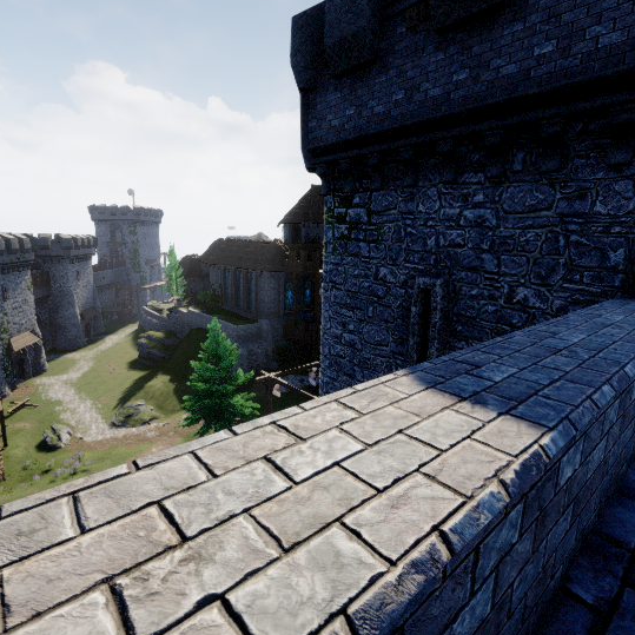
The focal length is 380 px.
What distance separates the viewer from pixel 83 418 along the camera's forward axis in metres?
36.8

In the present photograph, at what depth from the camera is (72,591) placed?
882 mm

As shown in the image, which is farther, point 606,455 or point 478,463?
point 606,455

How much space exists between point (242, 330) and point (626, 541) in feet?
136

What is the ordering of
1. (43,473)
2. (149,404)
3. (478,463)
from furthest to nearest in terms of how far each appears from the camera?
1. (149,404)
2. (43,473)
3. (478,463)

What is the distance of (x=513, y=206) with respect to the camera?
737 cm

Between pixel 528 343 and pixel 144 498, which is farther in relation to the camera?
pixel 528 343

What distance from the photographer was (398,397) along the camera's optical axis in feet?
6.57

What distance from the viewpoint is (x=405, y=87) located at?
27.1 feet

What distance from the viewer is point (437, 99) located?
775 centimetres

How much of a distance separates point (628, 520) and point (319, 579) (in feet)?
9.12

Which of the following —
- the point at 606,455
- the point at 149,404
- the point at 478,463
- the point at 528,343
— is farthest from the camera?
the point at 149,404

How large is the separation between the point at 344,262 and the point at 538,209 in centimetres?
522

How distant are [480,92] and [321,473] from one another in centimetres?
813

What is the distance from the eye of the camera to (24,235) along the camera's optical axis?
4604 centimetres

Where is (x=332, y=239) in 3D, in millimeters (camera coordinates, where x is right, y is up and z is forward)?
(465, 2349, 11274)

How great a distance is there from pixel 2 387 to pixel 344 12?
162 ft

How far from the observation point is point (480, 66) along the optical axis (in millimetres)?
7045

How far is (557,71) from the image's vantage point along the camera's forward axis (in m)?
6.14

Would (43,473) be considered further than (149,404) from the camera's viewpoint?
No

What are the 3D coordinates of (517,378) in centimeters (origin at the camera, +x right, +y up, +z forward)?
(123, -37, 232)

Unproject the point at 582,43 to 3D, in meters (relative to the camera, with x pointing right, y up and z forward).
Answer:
(4.17, 4.32, 5.85)

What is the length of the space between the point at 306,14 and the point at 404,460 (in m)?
12.2
